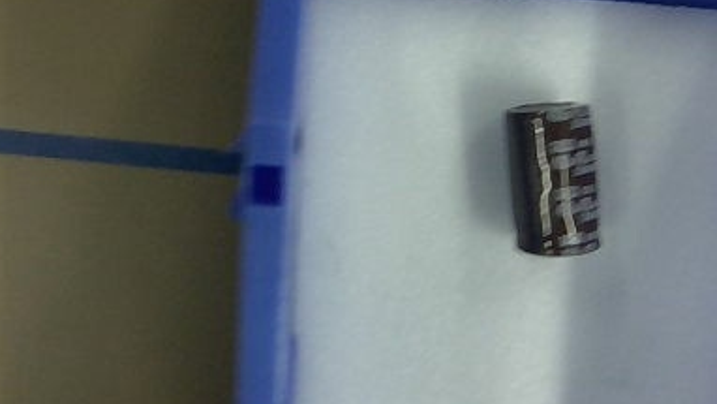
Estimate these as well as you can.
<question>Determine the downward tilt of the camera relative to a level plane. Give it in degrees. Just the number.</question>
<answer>77</answer>
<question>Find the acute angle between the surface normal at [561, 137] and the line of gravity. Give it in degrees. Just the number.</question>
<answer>5</answer>
